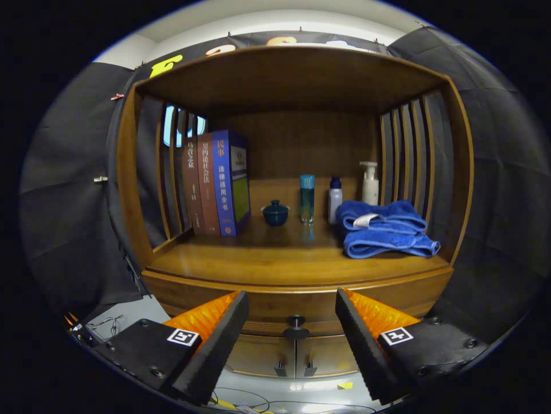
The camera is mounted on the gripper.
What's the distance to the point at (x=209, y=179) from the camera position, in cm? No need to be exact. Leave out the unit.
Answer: 40
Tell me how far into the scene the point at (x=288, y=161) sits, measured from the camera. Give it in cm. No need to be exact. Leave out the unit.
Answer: 54
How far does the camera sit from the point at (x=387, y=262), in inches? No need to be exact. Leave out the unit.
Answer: 9
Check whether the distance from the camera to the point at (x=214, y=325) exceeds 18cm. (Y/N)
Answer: N
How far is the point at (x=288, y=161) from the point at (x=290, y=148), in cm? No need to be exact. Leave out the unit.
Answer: 5
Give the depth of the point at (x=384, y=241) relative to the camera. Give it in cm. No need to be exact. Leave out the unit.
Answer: 25
